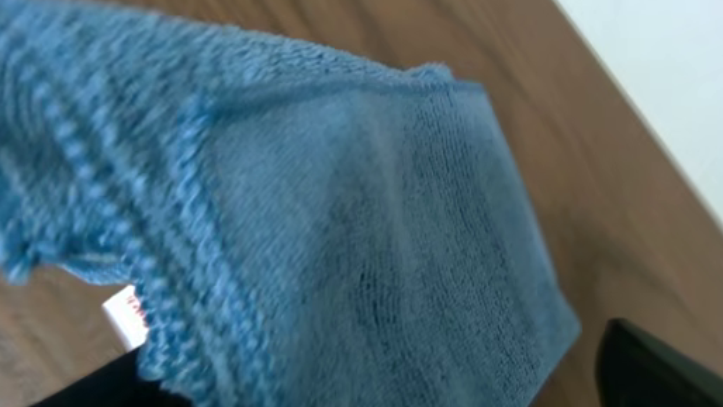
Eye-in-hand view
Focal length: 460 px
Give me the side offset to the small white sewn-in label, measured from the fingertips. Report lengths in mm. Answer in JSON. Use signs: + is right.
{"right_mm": -80}

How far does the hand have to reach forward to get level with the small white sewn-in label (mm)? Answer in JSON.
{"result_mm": 29}

